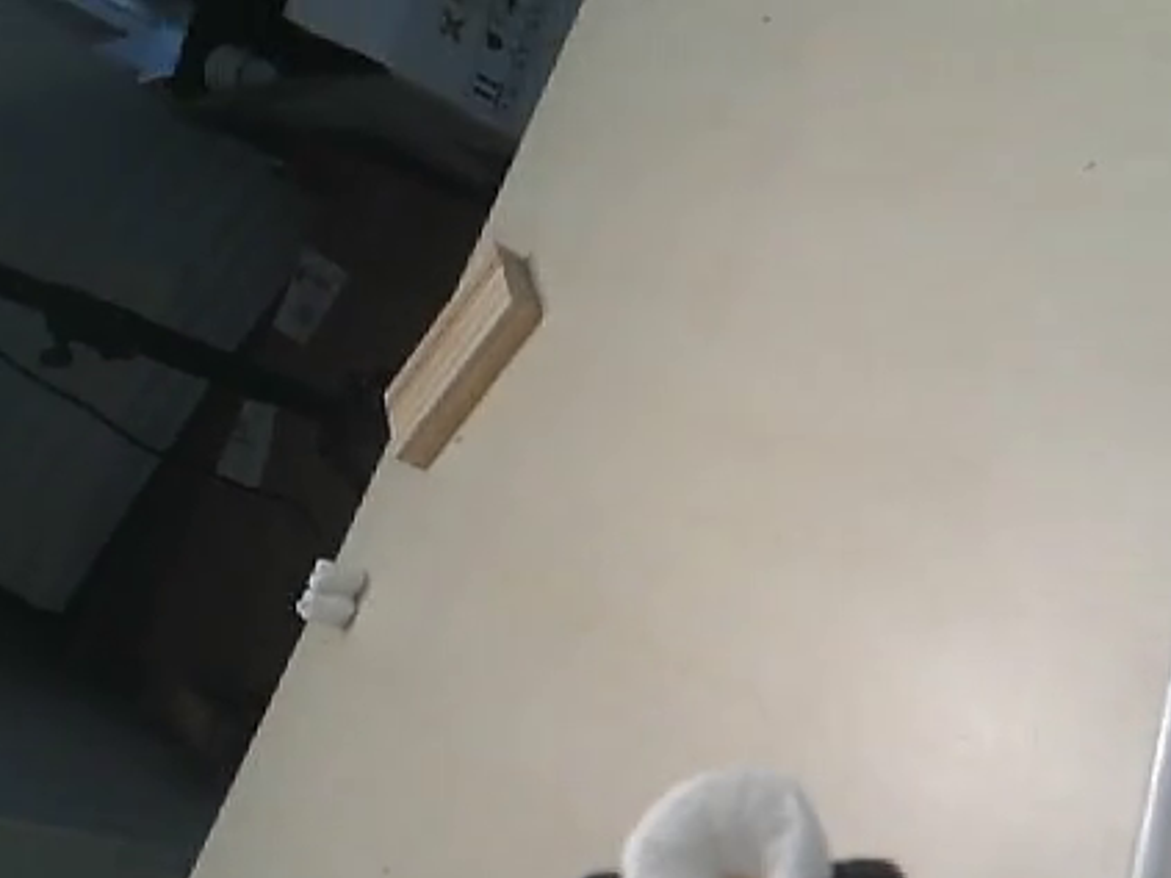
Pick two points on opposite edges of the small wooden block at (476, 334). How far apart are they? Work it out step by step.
True size ≈ 11.6 cm
Endpoints: (398, 453), (525, 262)
Size in the image = √((525 - 398)² + (453 - 262)²) = 229 px
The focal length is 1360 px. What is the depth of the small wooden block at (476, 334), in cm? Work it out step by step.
Distance = focal length × true size / size in the image = 1360 × 11.6 / 229 = 68.9 cm
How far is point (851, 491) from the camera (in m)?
0.438
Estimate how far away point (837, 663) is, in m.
0.418
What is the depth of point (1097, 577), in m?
0.353
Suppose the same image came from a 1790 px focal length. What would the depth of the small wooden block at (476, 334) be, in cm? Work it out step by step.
Distance = focal length × true size / size in the image = 1790 × 11.6 / 229 = 90.7 cm
